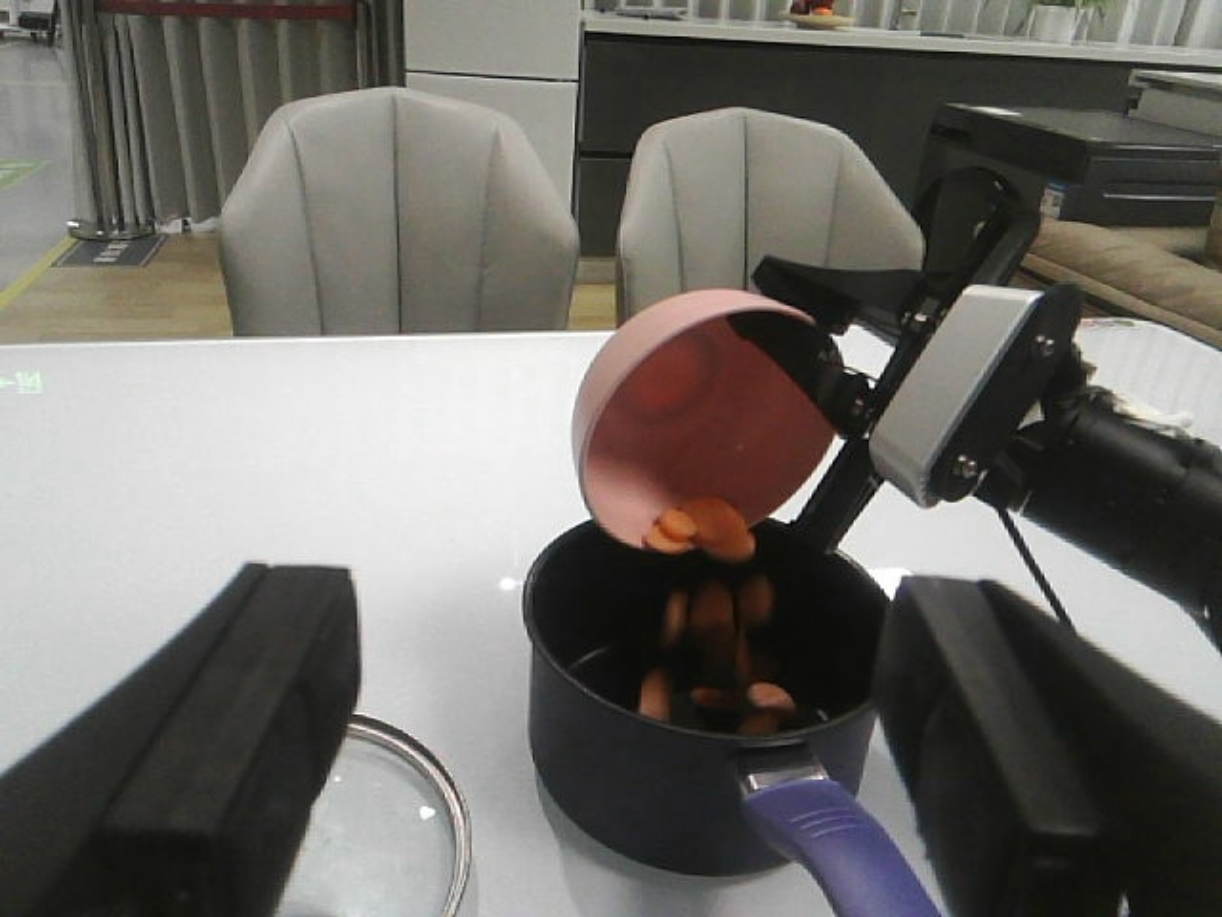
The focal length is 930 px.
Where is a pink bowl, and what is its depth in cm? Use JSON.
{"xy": [699, 438], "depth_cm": 47.0}
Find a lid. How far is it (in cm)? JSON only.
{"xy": [382, 843], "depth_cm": 40.6}
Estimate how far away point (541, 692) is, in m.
0.408
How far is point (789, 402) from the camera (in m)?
0.449
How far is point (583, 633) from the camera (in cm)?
50.5
